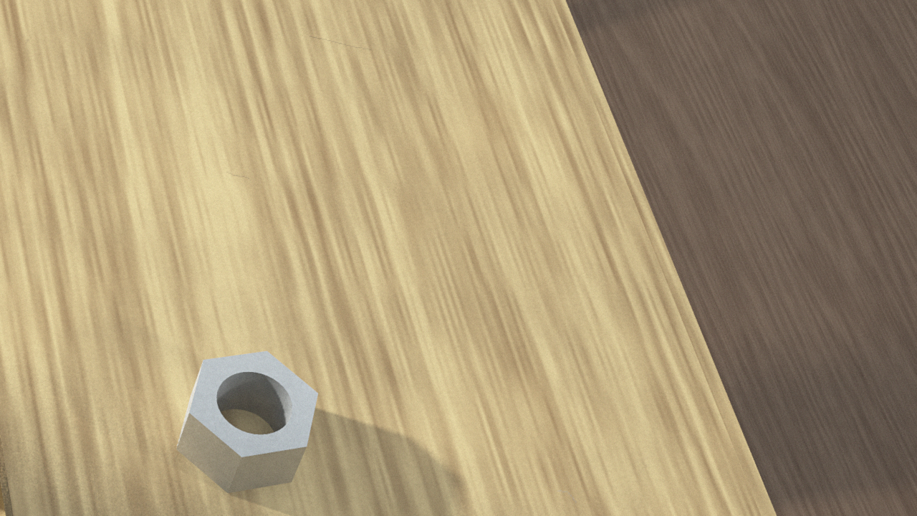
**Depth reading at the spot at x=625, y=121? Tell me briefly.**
I'd say 74.8 inches.

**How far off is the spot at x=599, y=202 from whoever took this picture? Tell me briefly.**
It's roughly 21.6 inches from the lens.

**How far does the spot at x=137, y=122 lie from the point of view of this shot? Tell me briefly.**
Looks like 20.4 inches.

